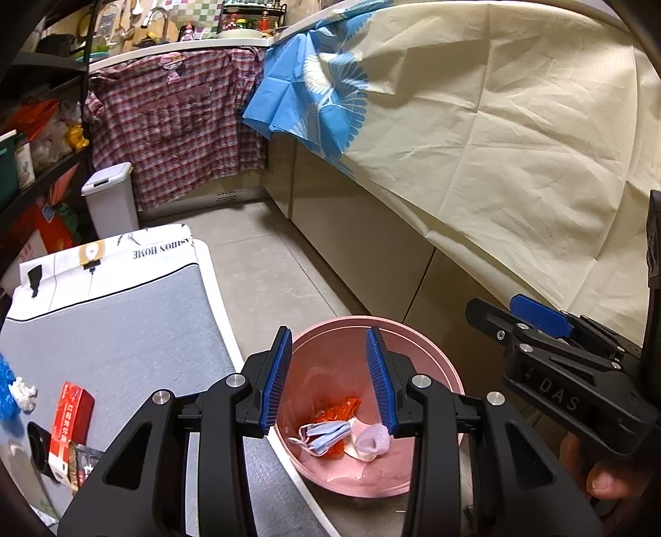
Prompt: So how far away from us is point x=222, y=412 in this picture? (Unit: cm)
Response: 6.1 cm

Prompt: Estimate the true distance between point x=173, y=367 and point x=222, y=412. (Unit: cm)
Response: 21.2 cm

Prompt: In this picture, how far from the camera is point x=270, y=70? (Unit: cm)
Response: 60.6 cm

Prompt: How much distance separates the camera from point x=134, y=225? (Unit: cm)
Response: 79.8 cm

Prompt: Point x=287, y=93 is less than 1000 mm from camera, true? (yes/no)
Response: Yes

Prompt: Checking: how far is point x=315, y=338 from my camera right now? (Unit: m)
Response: 0.344 m

